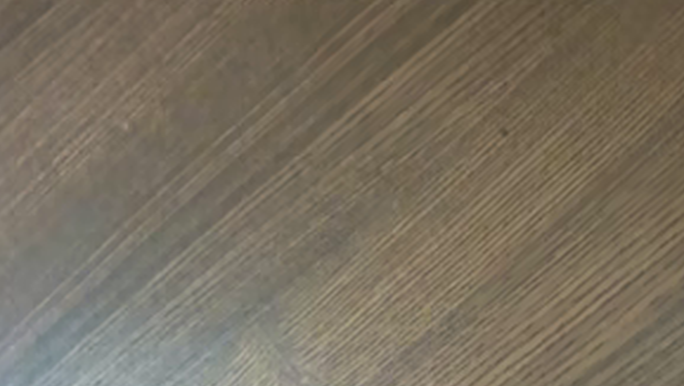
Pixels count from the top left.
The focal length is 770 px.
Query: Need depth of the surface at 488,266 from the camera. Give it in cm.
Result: 30.2
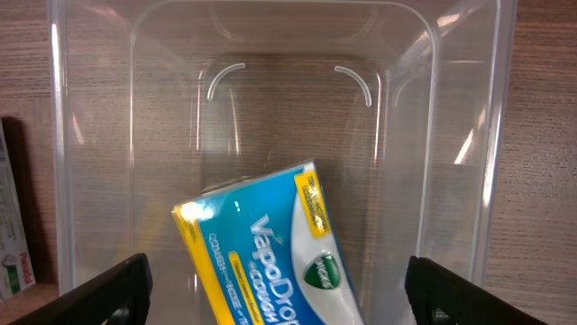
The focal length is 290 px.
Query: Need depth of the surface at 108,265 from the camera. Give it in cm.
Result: 20.6
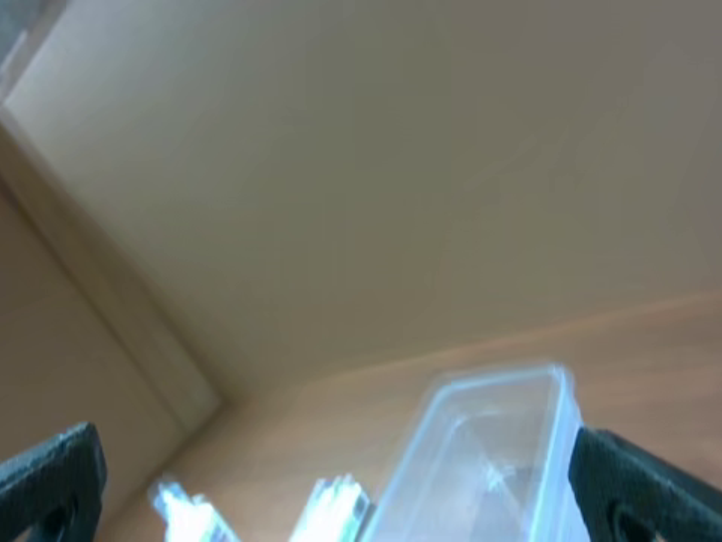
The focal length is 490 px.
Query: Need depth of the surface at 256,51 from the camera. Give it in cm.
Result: 63.6
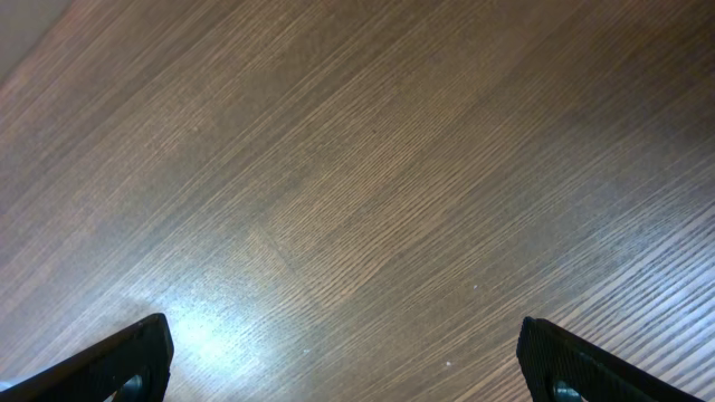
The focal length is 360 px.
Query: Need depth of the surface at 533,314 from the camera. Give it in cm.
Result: 28.6
